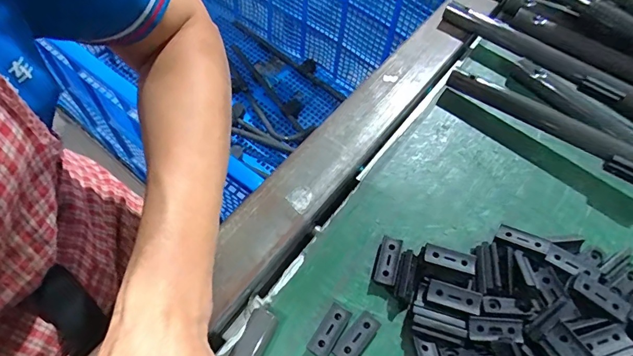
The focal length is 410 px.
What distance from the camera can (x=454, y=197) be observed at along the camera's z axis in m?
0.326

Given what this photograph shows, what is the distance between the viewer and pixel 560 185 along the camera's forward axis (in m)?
0.337

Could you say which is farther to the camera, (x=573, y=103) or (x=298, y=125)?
(x=298, y=125)

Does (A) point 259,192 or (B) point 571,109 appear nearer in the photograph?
(A) point 259,192

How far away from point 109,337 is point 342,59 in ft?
3.844

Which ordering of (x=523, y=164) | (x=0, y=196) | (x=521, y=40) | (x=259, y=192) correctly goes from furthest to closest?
(x=521, y=40) > (x=523, y=164) > (x=259, y=192) > (x=0, y=196)

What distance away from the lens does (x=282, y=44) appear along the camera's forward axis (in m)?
1.395

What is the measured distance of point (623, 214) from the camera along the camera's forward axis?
1.079ft

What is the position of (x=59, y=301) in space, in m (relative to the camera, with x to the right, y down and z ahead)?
(-0.205, 0.099, 0.326)

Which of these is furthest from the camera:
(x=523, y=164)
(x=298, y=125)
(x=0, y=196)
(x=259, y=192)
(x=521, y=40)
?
(x=298, y=125)

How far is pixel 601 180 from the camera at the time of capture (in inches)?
13.34

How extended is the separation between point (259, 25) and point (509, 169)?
4.049 ft

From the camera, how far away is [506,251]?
0.293m

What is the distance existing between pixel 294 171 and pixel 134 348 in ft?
0.538

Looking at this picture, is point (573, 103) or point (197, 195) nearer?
point (197, 195)

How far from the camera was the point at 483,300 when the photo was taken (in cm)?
27.1

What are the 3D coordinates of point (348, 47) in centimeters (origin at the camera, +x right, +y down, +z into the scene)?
(9.6, -38.9, 121.8)

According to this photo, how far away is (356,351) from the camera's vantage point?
263 millimetres

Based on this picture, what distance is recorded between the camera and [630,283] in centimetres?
28.1

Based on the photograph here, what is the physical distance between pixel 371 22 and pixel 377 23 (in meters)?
0.022

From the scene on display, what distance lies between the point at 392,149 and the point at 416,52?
0.107m

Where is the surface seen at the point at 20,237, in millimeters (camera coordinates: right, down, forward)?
(-193, 39, 266)

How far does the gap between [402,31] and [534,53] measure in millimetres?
705
